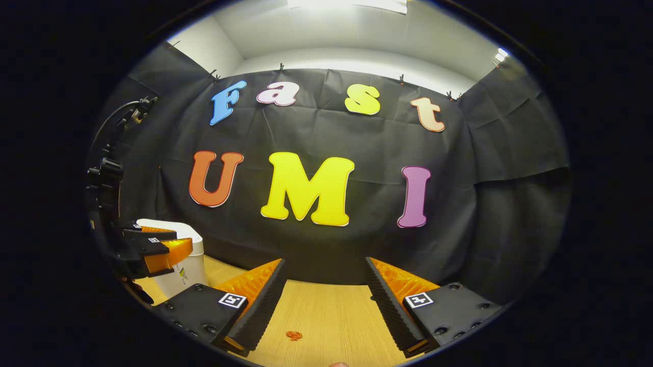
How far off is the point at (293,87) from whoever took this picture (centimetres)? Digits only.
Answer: 77.5
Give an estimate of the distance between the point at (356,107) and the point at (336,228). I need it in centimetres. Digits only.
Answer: 68.0
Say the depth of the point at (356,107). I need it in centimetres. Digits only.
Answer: 75.0
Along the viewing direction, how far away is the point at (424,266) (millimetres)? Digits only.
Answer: 647
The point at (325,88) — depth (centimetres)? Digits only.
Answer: 77.4
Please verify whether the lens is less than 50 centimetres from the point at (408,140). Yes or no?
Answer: no
